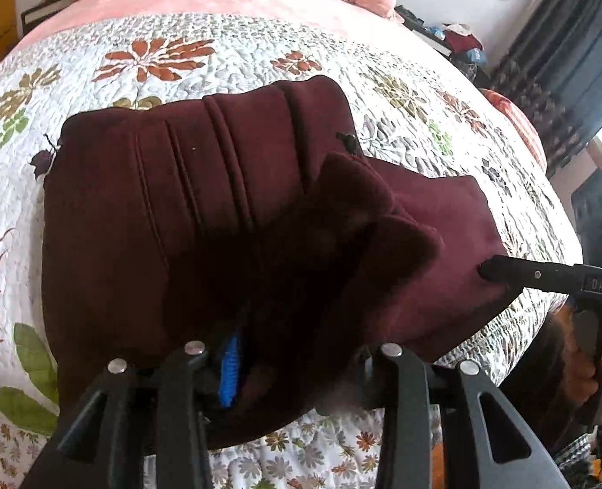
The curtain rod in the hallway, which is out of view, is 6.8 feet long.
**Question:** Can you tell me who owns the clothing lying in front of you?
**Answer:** No, I can't tell who owns it from the photo.

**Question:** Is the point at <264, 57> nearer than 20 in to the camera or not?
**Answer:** yep

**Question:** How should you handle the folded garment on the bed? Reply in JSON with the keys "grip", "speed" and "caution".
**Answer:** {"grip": "pinch the fabric gently at an edge", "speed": "slow", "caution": "avoid snagging the bed cover underneath"}

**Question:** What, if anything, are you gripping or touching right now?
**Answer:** My gripper's jaws are at the edge of a dark maroon piece of clothing, which they seem to be touching.

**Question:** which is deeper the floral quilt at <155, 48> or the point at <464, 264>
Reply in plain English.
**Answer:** Seen from the camera, of the floral quilt at <155, 48> and the point at <464, 264> the further one is the floral quilt at <155, 48>.

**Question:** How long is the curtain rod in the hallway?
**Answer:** The curtain rod in the hallway is 6.8 feet long.

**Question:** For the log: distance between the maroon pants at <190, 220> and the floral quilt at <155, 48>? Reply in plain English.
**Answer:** In the real scene, the maroon pants at <190, 220> and the floral quilt at <155, 48> are separated by 13 in, point to point.

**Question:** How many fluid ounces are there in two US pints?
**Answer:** Two US pints equal 32 US fluid ounces.

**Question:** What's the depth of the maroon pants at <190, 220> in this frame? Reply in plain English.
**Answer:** The distance between the lens and the maroon pants at <190, 220> is 5 in.

